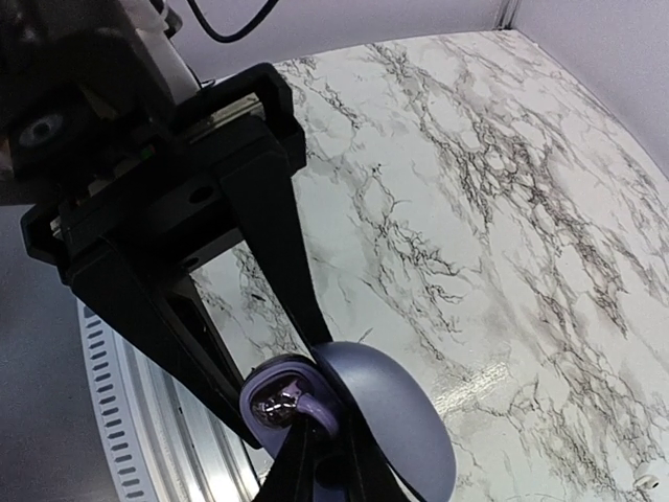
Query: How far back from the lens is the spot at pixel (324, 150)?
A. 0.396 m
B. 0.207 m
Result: A.
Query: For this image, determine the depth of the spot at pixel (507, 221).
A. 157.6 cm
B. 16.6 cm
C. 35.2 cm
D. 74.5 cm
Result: C.
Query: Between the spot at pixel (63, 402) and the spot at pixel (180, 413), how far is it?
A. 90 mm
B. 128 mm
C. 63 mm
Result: B.
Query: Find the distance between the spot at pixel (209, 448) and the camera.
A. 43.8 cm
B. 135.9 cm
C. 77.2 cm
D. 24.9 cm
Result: D.
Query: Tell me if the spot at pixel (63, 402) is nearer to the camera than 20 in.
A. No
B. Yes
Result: B.
